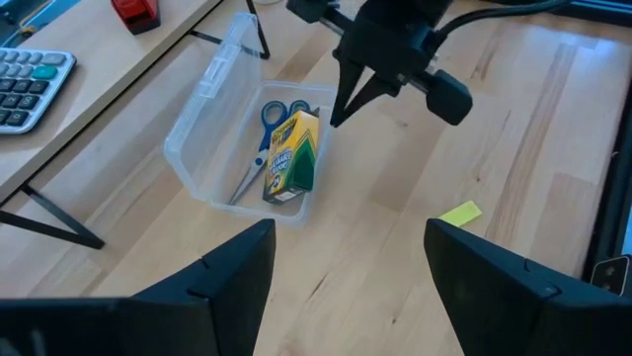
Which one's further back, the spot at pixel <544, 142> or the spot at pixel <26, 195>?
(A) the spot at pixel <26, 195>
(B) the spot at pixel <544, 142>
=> A
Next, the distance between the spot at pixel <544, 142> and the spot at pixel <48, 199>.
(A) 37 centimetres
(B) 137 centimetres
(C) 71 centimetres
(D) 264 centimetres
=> C
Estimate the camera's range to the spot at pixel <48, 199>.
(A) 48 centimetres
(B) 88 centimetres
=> A
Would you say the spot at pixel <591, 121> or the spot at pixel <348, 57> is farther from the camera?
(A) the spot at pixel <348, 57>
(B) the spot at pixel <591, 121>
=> B
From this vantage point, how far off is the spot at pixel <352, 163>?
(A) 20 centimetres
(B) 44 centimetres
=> B
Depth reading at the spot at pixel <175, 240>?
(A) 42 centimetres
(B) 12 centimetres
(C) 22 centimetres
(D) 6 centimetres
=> A
